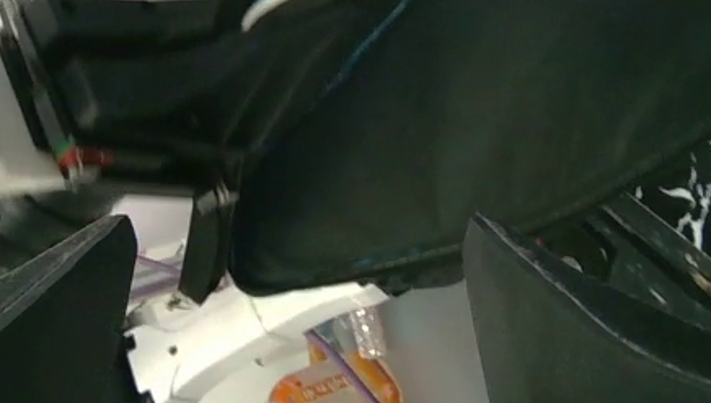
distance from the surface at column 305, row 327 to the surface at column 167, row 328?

103 mm

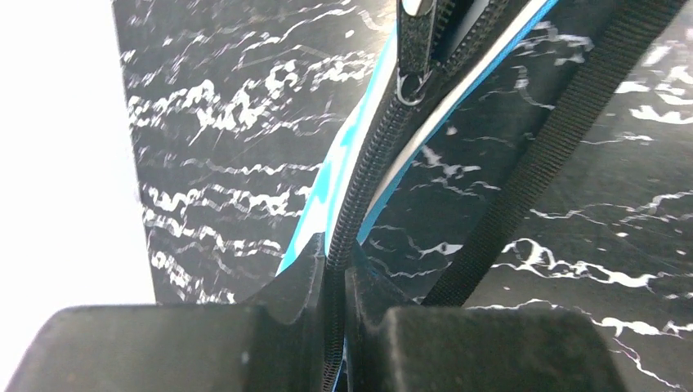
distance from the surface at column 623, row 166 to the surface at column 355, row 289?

228 mm

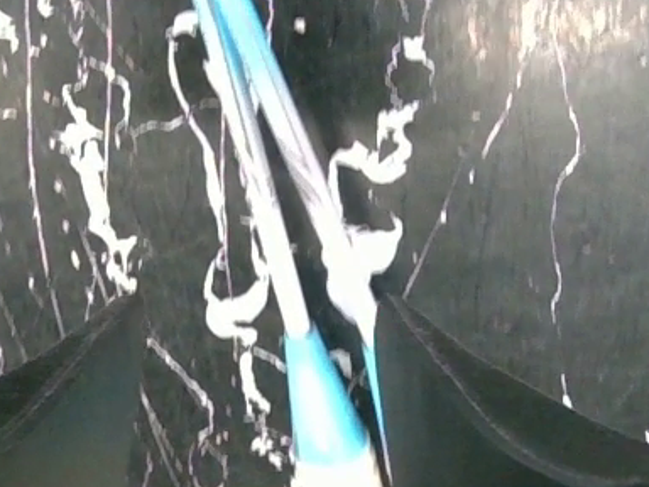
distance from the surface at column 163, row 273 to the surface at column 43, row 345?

56 mm

